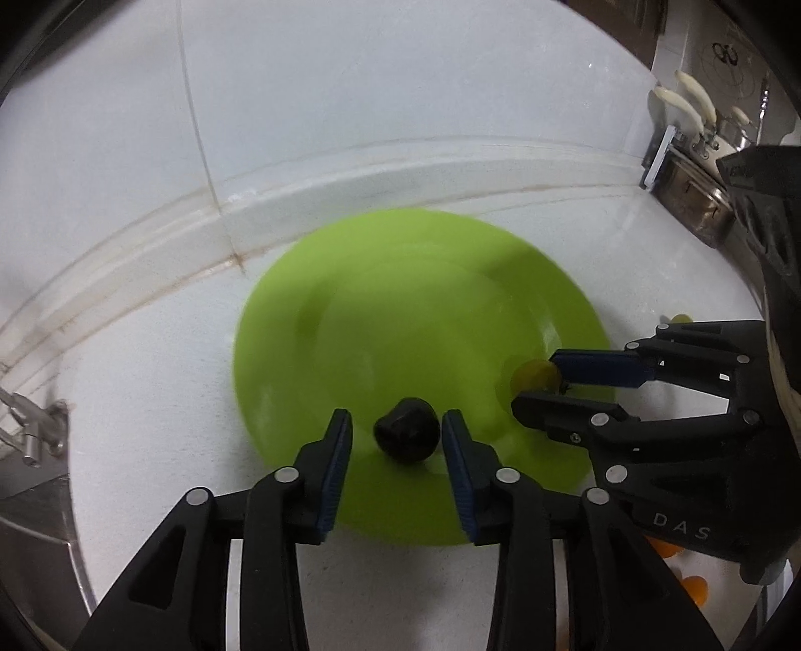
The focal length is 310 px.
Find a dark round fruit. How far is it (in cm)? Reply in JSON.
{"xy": [407, 432], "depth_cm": 11.6}
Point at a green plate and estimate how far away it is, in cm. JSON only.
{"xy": [382, 308], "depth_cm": 18.4}
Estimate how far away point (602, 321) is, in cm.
19.9
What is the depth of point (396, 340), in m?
0.172
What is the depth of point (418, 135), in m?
0.221
